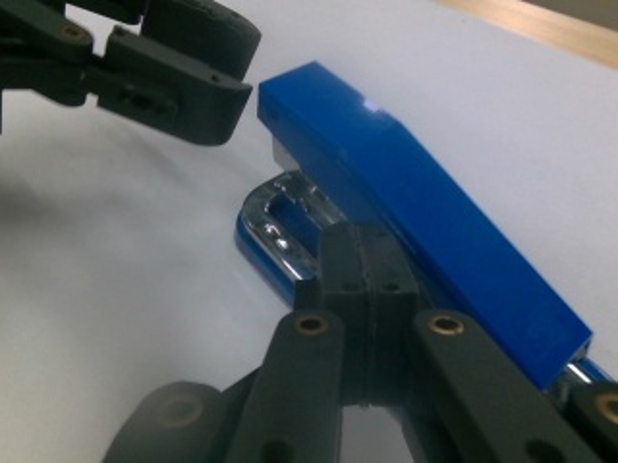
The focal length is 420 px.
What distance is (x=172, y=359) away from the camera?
134mm

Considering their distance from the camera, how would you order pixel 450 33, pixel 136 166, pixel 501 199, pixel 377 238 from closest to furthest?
pixel 377 238, pixel 501 199, pixel 136 166, pixel 450 33

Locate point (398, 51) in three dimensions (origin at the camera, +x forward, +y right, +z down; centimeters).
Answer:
(25.3, 5.5, -11.0)

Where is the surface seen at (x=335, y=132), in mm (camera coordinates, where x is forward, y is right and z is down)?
(114, 7, -27)

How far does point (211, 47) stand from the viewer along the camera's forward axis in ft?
0.497

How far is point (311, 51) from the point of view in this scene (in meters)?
0.258

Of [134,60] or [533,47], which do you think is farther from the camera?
[533,47]

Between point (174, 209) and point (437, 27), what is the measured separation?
0.683ft

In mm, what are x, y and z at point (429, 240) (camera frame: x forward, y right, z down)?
(101, 29, 2)

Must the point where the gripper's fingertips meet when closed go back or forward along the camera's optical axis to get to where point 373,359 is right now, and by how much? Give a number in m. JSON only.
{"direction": "back", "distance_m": 0.041}

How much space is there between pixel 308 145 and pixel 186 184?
3.40 inches

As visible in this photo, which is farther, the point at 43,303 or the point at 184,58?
the point at 43,303

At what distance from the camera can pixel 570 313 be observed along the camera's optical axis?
97 millimetres

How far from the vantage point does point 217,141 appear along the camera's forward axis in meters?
0.132

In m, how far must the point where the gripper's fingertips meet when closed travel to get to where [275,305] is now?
0.043

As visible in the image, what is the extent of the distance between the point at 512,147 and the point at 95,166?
19.4 cm

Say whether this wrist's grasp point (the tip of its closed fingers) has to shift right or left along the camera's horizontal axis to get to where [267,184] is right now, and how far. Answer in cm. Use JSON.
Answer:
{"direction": "left", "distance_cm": 2.6}

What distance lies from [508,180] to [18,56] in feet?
0.575

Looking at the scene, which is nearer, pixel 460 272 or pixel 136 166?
pixel 460 272

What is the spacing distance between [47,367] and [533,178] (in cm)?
19.8

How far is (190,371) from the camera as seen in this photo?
0.131m

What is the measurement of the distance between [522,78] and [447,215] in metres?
0.170

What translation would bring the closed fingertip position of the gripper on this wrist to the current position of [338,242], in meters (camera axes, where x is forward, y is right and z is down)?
(-0.022, -0.004, -0.004)

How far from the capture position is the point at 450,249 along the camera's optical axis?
101mm

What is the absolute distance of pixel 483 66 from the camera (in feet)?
0.782

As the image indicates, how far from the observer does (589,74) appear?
9.01 inches

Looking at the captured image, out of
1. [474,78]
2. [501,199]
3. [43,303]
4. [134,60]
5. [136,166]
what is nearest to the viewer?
[134,60]
